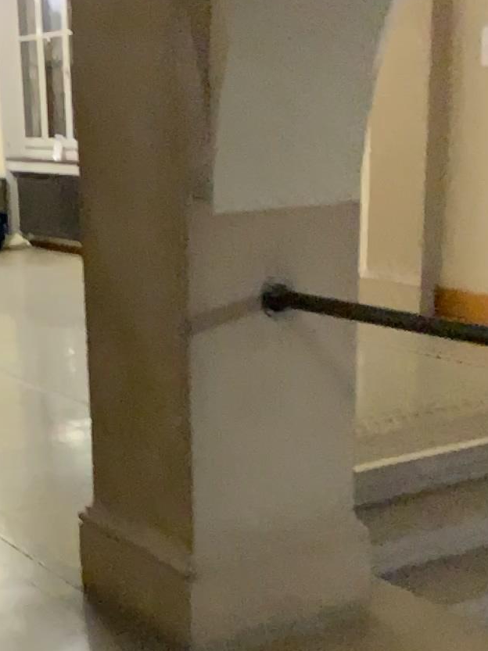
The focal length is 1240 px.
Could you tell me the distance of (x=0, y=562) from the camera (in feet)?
12.8

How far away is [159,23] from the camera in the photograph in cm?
298

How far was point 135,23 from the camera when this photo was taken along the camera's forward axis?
10.1 feet

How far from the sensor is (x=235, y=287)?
10.3ft

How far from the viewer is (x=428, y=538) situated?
15.5 feet

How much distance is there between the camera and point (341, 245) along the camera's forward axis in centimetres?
333

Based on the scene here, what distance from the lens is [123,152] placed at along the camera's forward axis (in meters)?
3.19

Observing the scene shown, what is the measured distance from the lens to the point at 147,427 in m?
3.24

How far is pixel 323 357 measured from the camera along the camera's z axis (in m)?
3.33

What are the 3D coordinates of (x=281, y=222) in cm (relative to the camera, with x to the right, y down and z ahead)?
(9, -25, 317)
